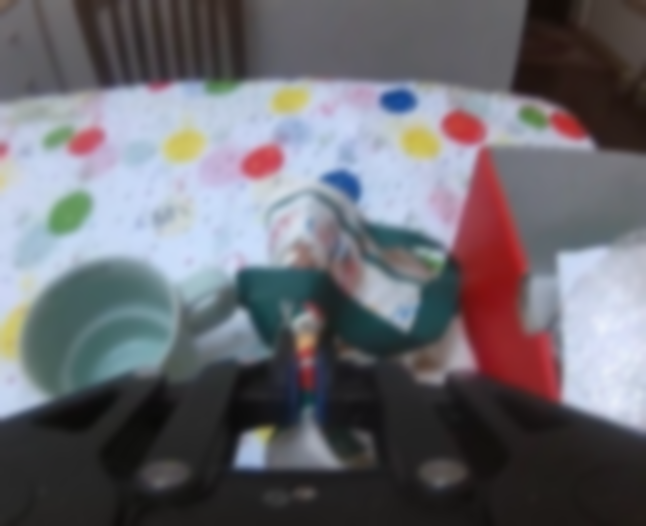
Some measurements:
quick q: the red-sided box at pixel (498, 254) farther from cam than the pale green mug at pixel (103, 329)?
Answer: no
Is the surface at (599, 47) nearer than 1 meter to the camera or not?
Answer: no
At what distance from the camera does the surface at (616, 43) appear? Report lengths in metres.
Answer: about 2.083 meters
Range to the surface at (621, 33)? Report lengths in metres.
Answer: about 2.016 meters
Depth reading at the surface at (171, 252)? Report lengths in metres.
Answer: about 0.328 meters
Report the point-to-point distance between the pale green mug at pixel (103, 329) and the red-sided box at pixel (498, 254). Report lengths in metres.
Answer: about 0.215 meters
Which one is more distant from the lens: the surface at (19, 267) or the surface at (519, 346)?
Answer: the surface at (19, 267)
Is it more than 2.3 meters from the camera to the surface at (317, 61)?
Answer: no
